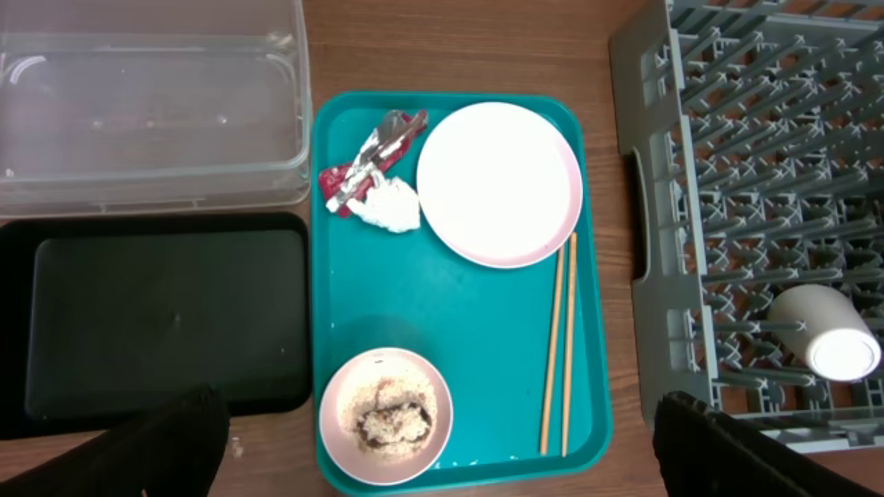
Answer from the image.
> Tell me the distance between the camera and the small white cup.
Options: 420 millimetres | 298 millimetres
420 millimetres
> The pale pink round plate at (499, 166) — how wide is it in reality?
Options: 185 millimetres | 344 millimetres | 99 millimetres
185 millimetres
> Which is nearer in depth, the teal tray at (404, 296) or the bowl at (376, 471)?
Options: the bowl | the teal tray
the bowl
